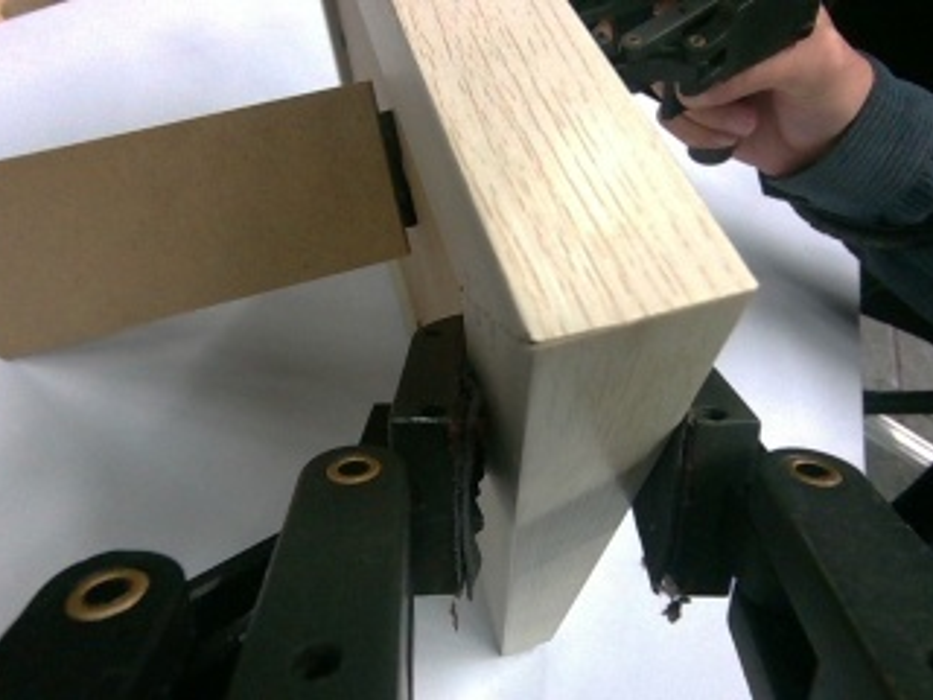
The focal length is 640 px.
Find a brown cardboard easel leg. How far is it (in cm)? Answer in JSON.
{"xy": [147, 220], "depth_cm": 18.4}
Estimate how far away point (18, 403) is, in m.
0.21
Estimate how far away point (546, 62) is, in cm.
7.7
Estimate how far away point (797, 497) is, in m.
0.07
